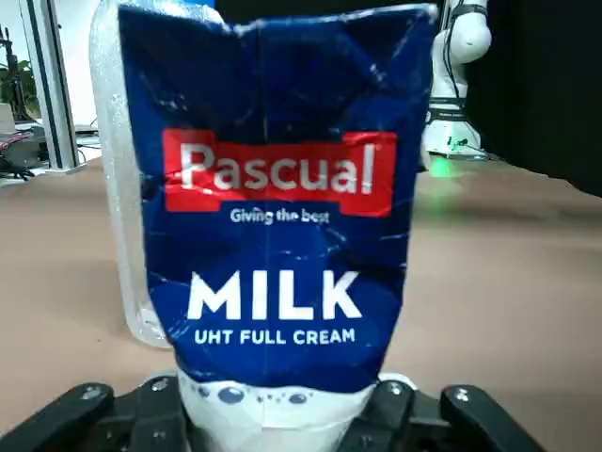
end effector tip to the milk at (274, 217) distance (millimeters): 97
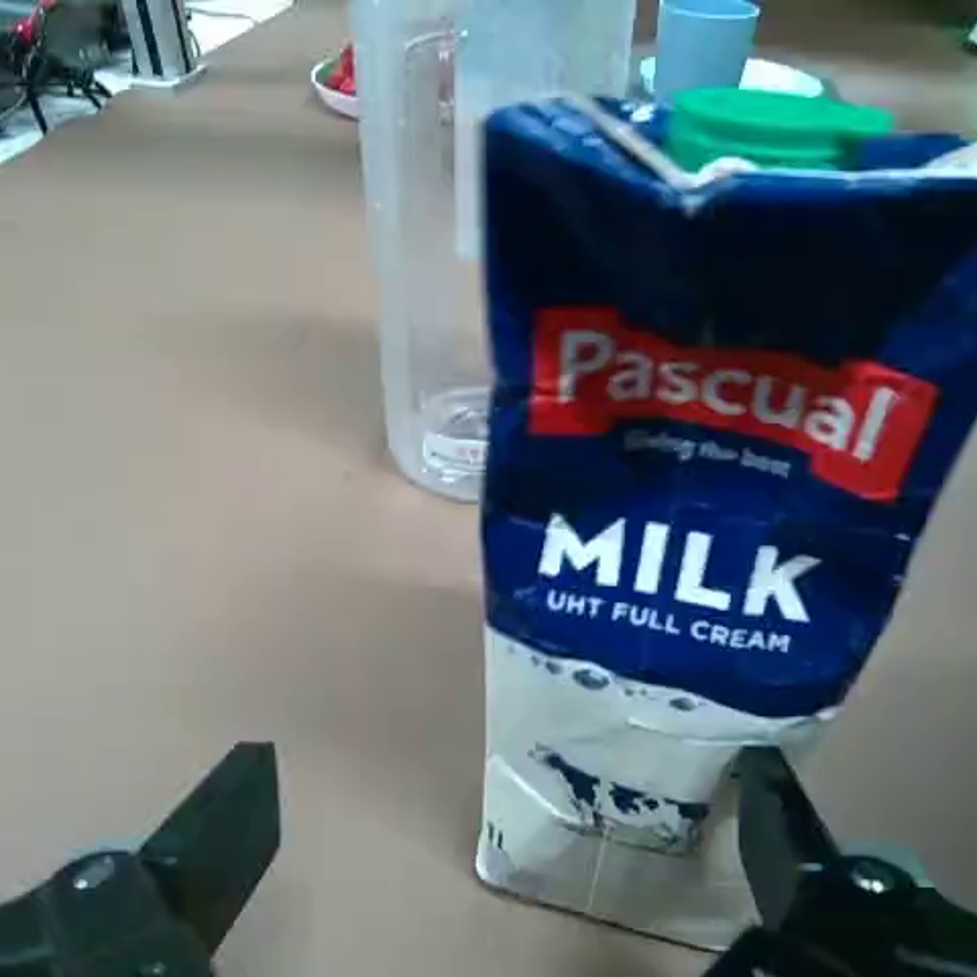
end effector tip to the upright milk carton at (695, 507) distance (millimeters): 67
